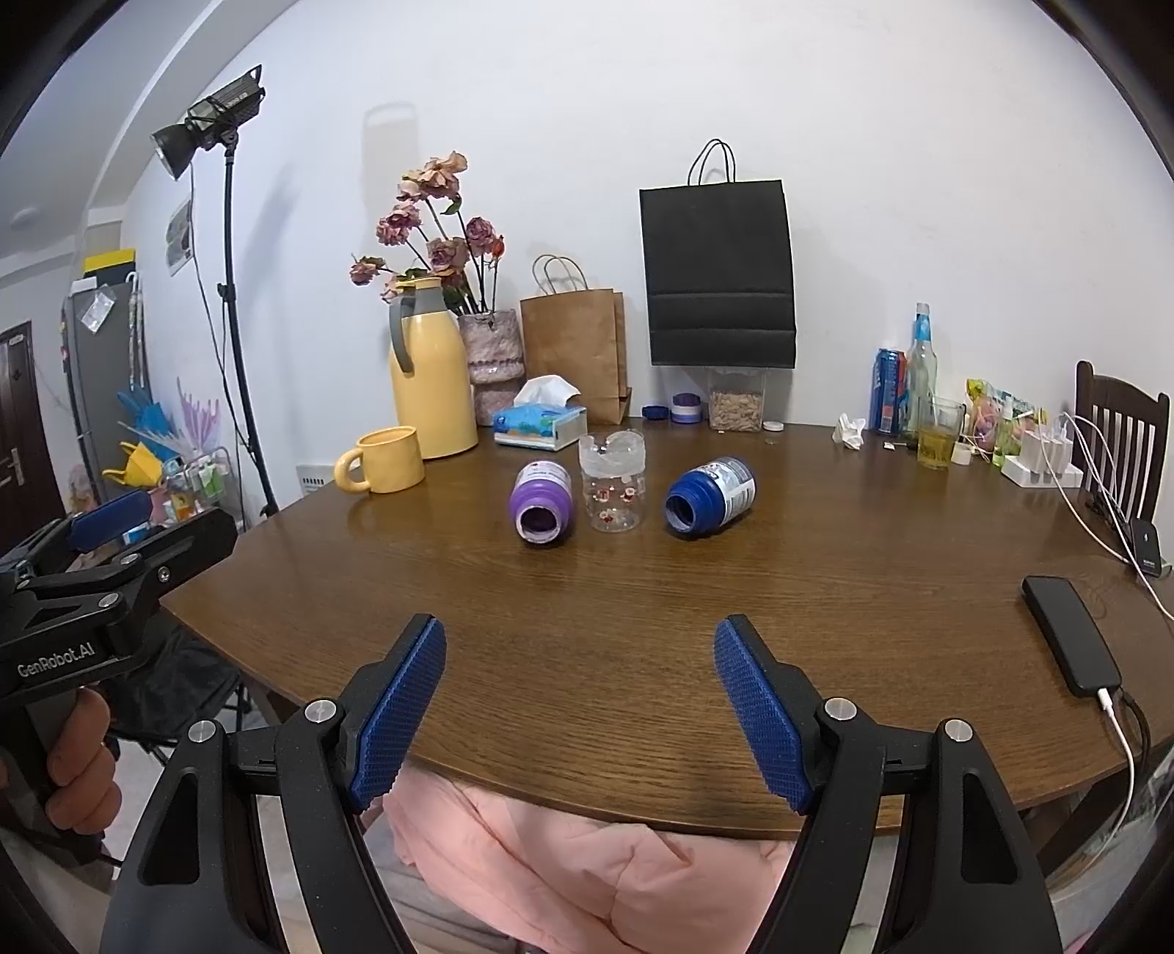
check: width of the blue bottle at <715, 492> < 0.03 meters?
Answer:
No.
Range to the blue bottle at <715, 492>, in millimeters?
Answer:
413
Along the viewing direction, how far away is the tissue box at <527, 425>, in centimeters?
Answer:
72.8
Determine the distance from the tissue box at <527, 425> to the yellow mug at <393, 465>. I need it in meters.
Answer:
0.230
